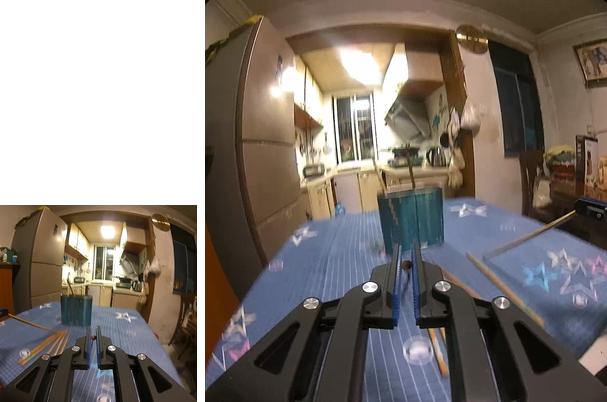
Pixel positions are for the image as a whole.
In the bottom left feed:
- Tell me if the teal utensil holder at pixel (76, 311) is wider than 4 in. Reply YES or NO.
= YES
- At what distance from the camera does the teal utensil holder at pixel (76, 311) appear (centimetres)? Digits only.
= 42.5
